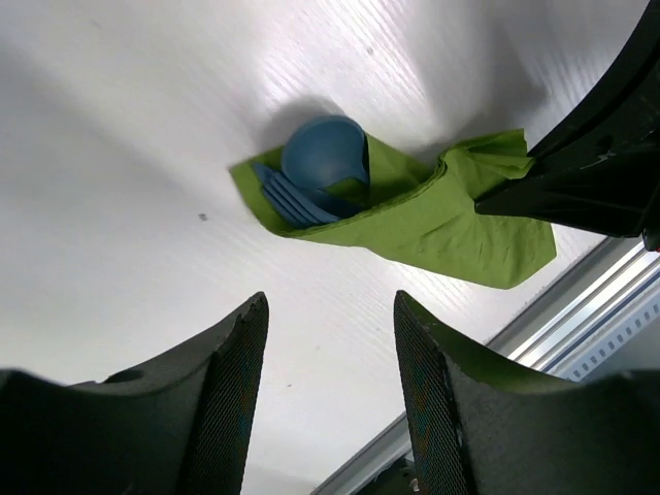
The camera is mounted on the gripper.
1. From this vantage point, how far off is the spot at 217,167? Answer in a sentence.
It's about 18.5 cm away.
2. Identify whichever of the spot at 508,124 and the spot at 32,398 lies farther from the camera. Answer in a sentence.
I'd go with the spot at 508,124.
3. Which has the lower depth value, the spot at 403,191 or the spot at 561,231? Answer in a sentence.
The spot at 403,191 is nearer.
